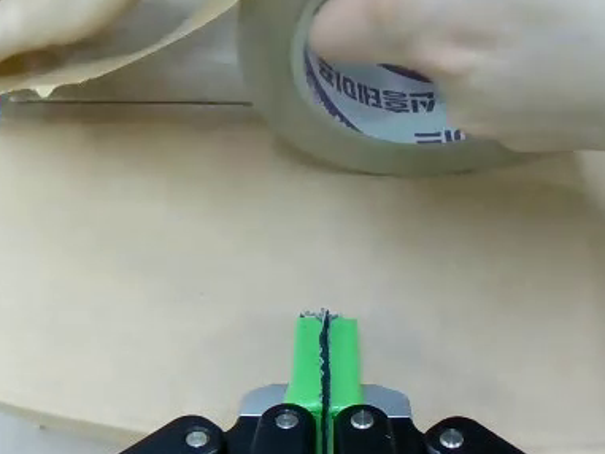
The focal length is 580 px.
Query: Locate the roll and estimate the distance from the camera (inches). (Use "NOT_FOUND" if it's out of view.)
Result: (x=278, y=43), 6.0 inches
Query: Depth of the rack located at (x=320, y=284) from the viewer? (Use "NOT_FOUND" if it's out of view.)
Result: NOT_FOUND
